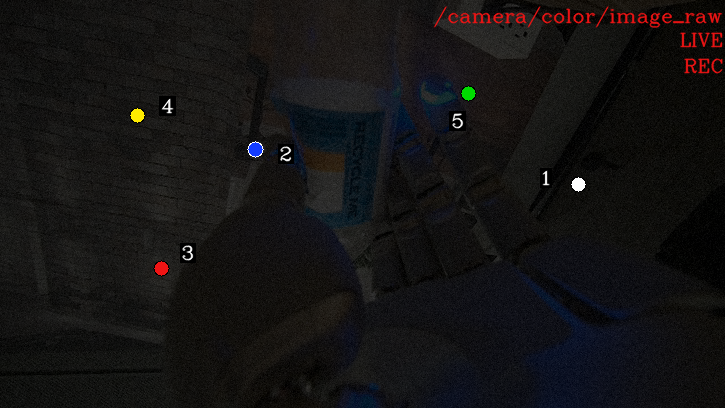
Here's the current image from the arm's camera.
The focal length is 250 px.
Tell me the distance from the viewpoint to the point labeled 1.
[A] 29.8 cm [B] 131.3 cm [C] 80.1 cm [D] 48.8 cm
B
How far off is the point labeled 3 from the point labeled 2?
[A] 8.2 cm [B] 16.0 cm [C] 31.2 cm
C
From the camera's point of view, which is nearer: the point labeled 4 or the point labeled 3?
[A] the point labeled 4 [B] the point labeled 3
A
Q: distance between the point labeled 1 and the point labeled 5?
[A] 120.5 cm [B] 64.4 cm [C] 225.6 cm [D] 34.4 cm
A
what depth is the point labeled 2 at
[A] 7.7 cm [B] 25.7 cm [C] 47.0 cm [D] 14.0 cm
C
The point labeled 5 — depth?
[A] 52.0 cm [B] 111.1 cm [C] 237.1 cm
A
